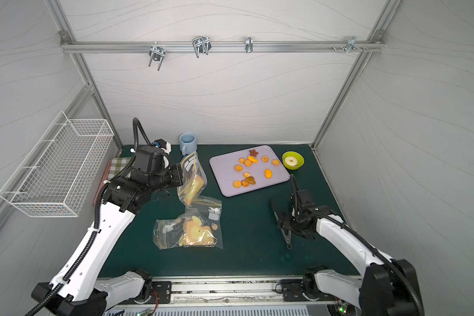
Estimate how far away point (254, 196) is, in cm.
99.6
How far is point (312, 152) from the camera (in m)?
1.228
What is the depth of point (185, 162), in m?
0.741
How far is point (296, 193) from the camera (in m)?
0.708
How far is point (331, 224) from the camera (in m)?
0.564
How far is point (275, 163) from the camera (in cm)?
114.9
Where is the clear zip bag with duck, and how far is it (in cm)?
(190, 229), 86.1 cm
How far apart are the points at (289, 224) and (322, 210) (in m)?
0.187
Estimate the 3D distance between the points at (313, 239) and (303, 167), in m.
0.490
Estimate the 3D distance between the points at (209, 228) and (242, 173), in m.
0.356
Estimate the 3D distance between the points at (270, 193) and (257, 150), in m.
0.281
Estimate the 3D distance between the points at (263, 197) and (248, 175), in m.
0.153
